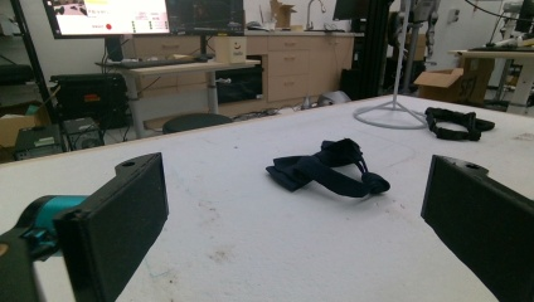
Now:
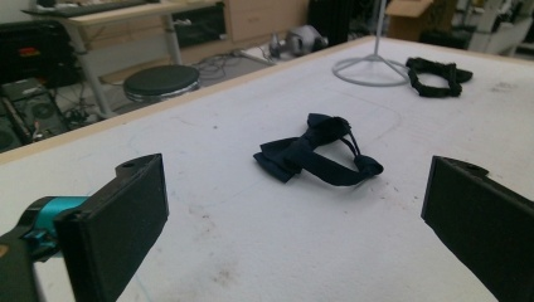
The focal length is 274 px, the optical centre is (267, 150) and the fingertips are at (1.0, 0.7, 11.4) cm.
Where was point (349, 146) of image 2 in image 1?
[358, 166]
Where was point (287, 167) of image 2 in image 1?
[296, 178]
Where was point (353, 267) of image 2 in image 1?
[348, 262]
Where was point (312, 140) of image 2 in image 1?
[323, 158]
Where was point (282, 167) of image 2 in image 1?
[291, 178]
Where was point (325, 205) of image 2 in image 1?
[328, 212]
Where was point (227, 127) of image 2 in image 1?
[246, 148]
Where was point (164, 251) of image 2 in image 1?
[169, 230]
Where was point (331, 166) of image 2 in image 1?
[338, 177]
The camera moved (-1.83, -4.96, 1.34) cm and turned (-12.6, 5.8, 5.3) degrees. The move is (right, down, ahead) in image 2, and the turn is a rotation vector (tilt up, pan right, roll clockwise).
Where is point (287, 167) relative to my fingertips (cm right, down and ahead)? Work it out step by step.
Match in image 1: (296, 178)
Lens distortion: small
Corrected for the turn = (296, 178) rotated by (12.6, -5.8, -5.3) degrees = (268, 116)
Parallax in y = 116 − 167 = -51 px
Pixels from centre = 116 − 150 = -34 px
Depth = (focal length × move down − pixels from centre × move ahead) ÷ parallax = (274 × (-4.96) − (-34) × 1.34) ÷ (-51) = (-1359.04 − (-45.56)) ÷ (-51) = -1313.48 ÷ (-51) = 25.8 cm
Right of the camera = (x − centre x) × depth ÷ focal length = (287 − 267) × 25.8 ÷ 274 = 1.9 cm
Down from the camera = (y − centre y) × depth ÷ focal length = (167 − 150) × 25.8 ÷ 274 = 1.6 cm
Offset = (right, down, depth) − fingertips = (1.9, 1.6, 25.8) − (1.0, 0.7, 11.4) = (0.9, 0.9, 14.4) cm
If I closed now, would that point be between the fingertips? no
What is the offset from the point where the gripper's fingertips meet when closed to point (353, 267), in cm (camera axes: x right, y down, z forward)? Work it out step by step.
Match in image 1: (348, 262)
Lens distortion: small
Corrected for the turn = (348, 262) rotated by (12.6, -5.8, -5.3) degrees = (321, 189)
Parallax in y = 189 − 267 = -78 px
Pixels from centre = 189 − 150 = 39 px
Depth = (focal length × move down − pixels from centre × move ahead) ÷ parallax = (274 × (-4.96) − 39 × 1.34) ÷ (-78) = (-1359.04 − 52.26) ÷ (-78) = -1411.3 ÷ (-78) = 18.1 cm
Right of the camera = (x − centre x) × depth ÷ focal length = (353 − 267) × 18.1 ÷ 274 = 5.7 cm
Down from the camera = (y − centre y) × depth ÷ focal length = (267 − 150) × 18.1 ÷ 274 = 7.7 cm
Offset = (right, down, depth) − fingertips = (5.7, 7.7, 18.1) − (1.0, 0.7, 11.4) = (4.7, 7.0, 6.7) cm
If I closed now, would that point be between the fingertips? no
